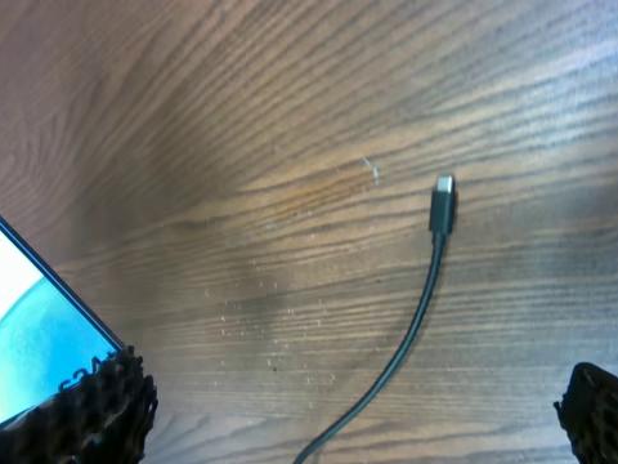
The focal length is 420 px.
gripper too close to the phone. which way should it move sideways, left or right?
Answer:
Right.
where is the phone located at 32,335 relative to the connector located at 442,208 in camera left/right, up/down, forward/back terms? A rough figure will do.
Answer:
Left: 18 centimetres, down: 5 centimetres and back: 2 centimetres.
